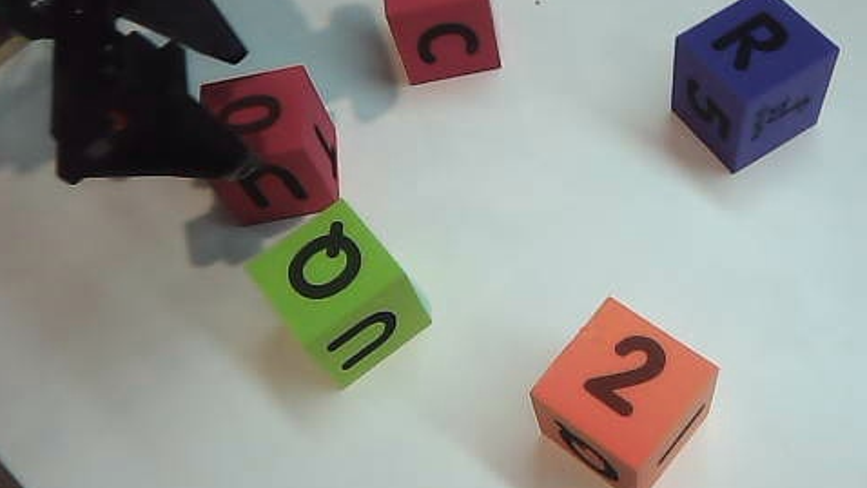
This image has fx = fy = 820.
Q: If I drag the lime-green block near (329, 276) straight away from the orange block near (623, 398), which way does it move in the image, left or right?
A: Left
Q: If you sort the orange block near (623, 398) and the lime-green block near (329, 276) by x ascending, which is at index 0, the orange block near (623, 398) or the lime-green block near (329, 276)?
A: The lime-green block
